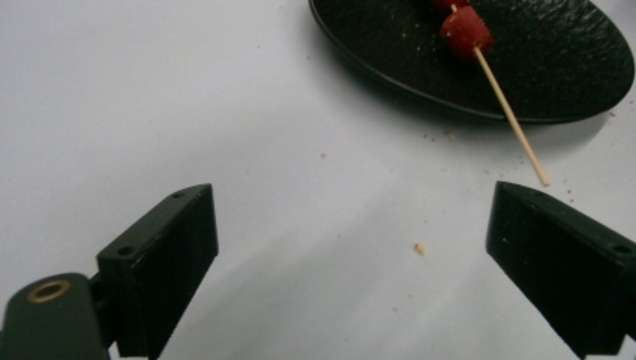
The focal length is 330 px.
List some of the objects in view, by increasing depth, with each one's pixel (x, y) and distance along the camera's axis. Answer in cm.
- red fruit skewer: [464, 30]; 18.2 cm
- black plate: [552, 60]; 20.8 cm

